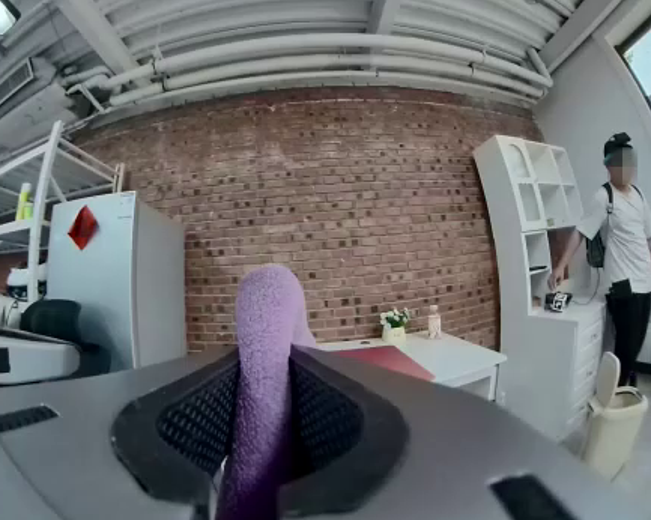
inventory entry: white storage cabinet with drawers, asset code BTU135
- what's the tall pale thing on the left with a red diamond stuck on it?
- it looks like a fridge.
- Which object lies further away from the lens, pixel (127, 364) or the cloth located at (260, 405)?
- My answer is pixel (127, 364).
- I need the actual distance from the cloth located at (260, 405) to pixel (442, 317), not the on-screen one. (Unit: feet)
- That's roughly 5.4 feet.
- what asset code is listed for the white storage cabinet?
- the cabinet's asset code is BTU135.
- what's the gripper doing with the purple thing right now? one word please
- holding
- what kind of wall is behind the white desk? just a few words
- a reddish-brown brick wall
